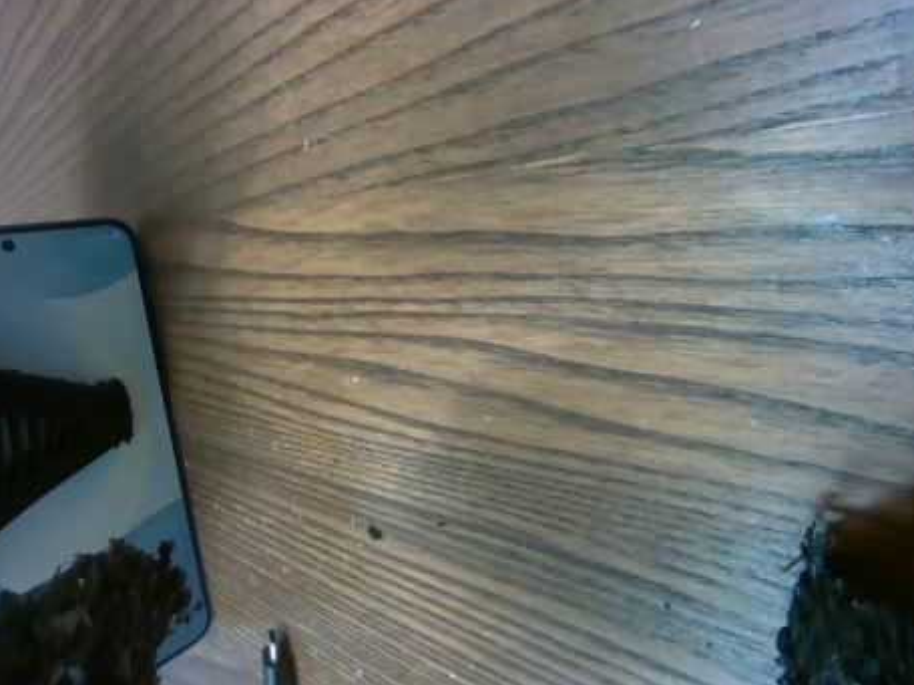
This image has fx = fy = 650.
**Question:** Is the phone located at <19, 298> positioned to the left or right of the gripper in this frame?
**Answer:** left

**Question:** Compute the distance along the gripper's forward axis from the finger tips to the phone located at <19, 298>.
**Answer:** 10.5cm

